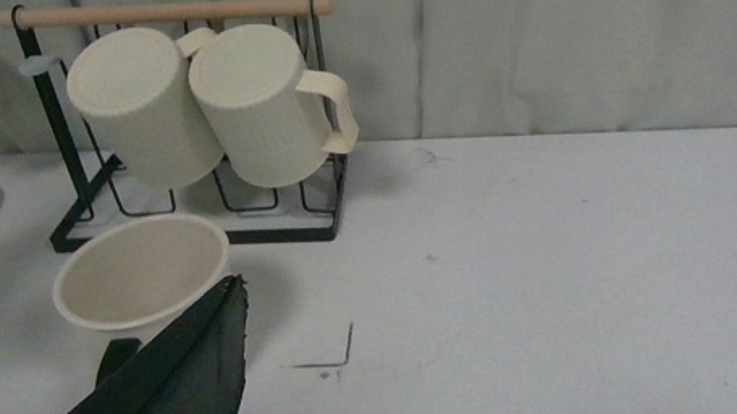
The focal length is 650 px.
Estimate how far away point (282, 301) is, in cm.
45.4
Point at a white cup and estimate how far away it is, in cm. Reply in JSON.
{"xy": [256, 88], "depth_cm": 41.3}
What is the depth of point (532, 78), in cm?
59.1
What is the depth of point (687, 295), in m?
0.452
